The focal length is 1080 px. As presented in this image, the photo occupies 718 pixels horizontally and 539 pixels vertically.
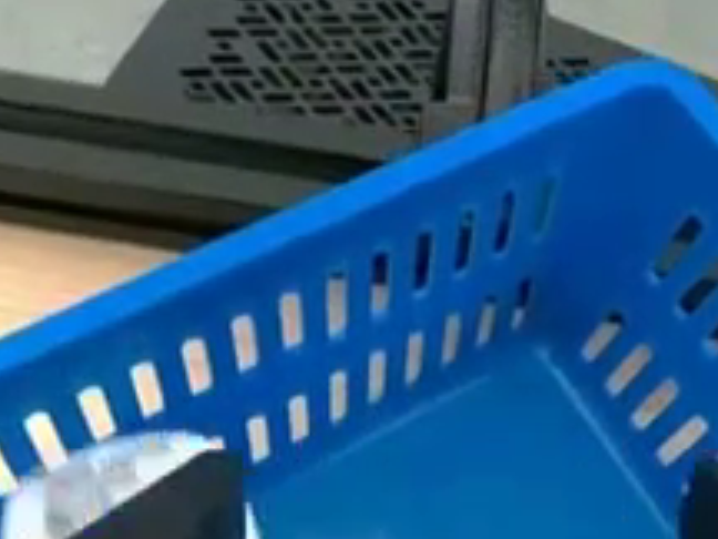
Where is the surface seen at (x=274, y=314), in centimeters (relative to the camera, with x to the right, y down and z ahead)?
(-1.1, 0.6, 14.2)

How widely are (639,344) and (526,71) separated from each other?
0.163 feet

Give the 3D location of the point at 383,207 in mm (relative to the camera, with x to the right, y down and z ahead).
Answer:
(3, -8, 139)

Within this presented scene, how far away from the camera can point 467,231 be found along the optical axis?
6.17 inches

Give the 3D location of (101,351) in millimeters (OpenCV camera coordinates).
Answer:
(-31, 10, 128)

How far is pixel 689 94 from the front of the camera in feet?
0.496

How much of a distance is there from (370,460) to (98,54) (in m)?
1.185

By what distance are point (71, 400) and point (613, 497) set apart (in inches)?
3.63

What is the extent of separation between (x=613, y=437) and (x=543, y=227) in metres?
0.041

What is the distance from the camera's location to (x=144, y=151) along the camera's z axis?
189 mm

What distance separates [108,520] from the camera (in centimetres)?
8.6

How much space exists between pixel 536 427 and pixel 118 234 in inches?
3.25

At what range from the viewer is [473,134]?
144 millimetres

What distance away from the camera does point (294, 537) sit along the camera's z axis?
6.65 inches

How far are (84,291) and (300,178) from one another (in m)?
0.044

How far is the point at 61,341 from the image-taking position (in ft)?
0.407

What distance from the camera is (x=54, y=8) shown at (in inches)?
51.61

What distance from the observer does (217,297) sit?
133 millimetres
